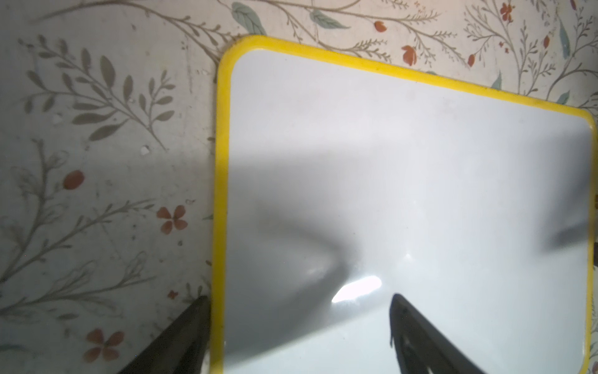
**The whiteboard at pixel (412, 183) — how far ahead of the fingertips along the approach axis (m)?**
about 0.052 meters

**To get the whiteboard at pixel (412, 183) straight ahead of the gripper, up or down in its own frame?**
up

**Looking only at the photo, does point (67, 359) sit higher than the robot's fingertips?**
no

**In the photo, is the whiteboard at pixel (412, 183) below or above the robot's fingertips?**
above

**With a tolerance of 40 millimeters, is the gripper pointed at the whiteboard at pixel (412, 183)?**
no

